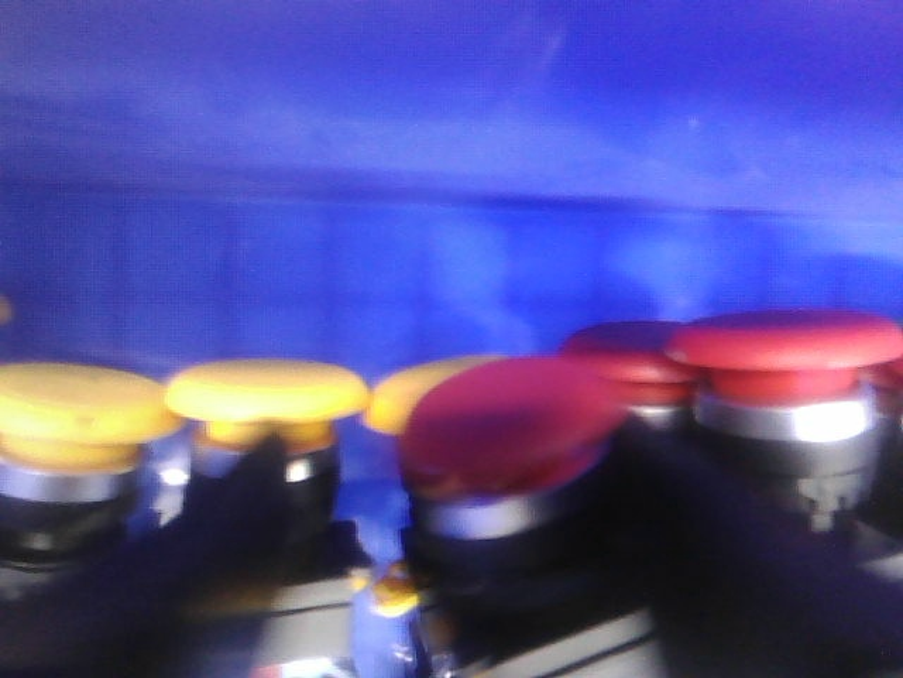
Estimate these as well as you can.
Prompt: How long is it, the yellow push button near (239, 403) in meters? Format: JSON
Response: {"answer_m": 0.035}

